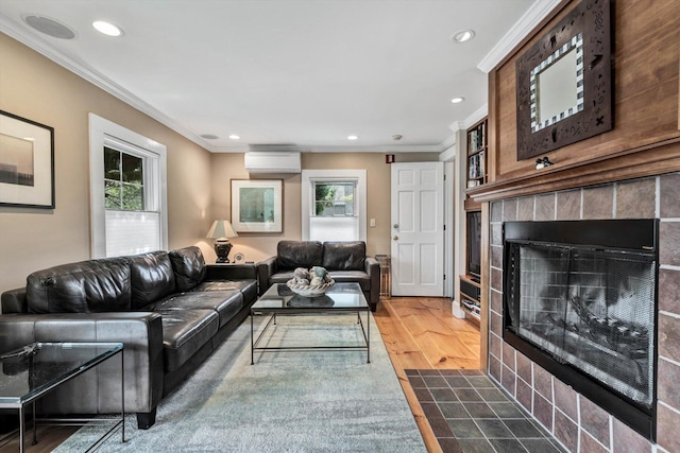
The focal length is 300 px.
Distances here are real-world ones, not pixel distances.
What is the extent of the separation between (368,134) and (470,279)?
224cm

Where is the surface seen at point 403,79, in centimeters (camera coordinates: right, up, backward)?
(52, 122, -246)

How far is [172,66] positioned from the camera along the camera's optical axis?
7.38 ft

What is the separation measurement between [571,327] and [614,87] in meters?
1.14

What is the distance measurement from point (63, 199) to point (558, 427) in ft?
11.2

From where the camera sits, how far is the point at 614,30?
1231 mm

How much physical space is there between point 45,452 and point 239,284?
6.27ft

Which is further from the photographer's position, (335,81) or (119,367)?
(335,81)

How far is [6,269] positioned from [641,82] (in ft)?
11.0

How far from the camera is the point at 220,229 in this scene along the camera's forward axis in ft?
13.8

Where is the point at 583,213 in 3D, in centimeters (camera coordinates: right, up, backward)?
(111, 6, -135)

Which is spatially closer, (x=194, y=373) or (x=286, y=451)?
(x=286, y=451)

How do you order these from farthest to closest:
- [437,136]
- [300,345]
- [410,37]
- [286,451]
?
[437,136] → [300,345] → [410,37] → [286,451]

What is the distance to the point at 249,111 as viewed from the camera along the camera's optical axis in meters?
3.18

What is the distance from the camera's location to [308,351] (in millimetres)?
2553

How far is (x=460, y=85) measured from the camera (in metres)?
2.60

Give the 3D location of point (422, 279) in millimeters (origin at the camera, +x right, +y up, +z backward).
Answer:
(1245, -803, -4484)

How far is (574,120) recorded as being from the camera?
142cm

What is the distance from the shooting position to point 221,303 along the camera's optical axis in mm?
2572

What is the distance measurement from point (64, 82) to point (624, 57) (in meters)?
3.32

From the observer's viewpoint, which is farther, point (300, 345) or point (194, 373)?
point (300, 345)

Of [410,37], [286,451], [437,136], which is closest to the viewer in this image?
[286,451]

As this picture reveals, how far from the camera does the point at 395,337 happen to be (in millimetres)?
2920
